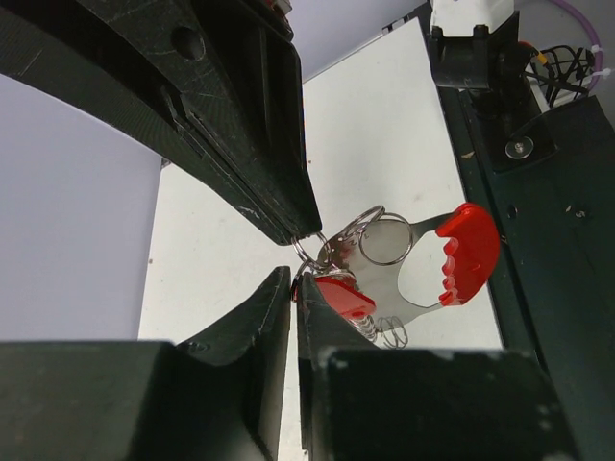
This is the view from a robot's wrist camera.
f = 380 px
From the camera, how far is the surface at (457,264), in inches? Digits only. 6.7
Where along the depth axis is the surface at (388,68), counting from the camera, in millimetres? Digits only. 635
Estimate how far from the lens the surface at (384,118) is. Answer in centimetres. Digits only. 60.4
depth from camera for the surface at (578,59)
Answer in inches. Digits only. 17.9
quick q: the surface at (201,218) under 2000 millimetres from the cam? Yes
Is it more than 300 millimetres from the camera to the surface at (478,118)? Yes
